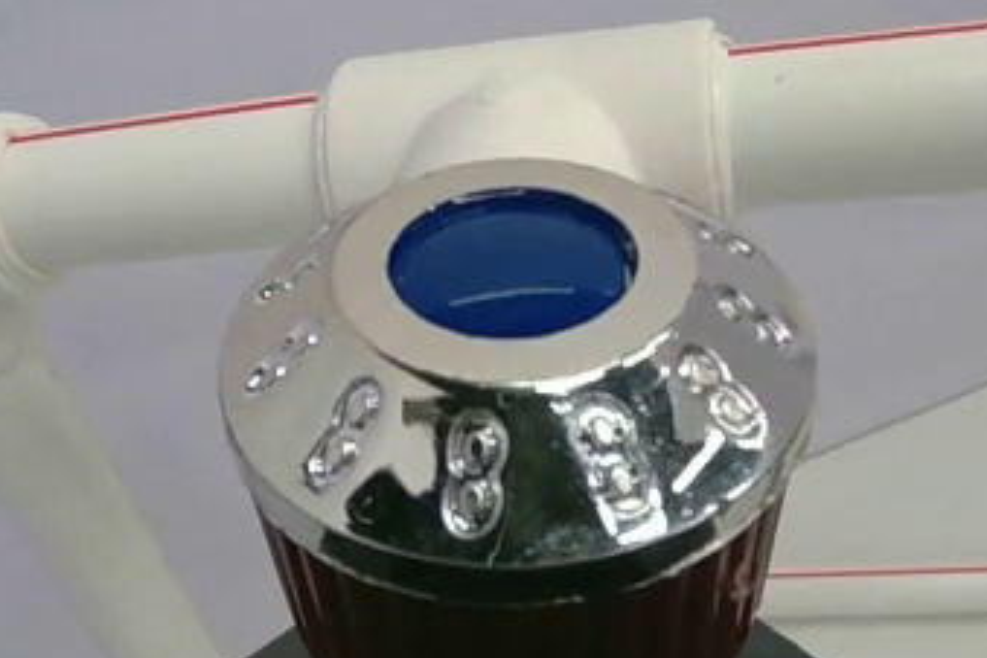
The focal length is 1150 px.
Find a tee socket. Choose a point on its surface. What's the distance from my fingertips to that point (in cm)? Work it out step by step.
Where the fingertips would meet: at (537, 543), depth ≈ 14.9 cm
Tee socket: at (528, 132), depth ≈ 15.6 cm
Ahead = object depth − fingertip depth = 15.6 − 14.9 = 0.7 cm
Right of the fingertips ≈ -0.1 cm
Down from the fingertips ≈ -5.5 cm
Straight-line distance = √(ahead² + right² + down²) = √(0.7² + (-0.1)² + (-5.5)²) = 5.5 cm
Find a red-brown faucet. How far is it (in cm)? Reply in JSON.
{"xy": [513, 423], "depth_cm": 7.4}
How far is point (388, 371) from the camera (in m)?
0.076
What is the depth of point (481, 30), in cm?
41.7
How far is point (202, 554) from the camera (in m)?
0.534
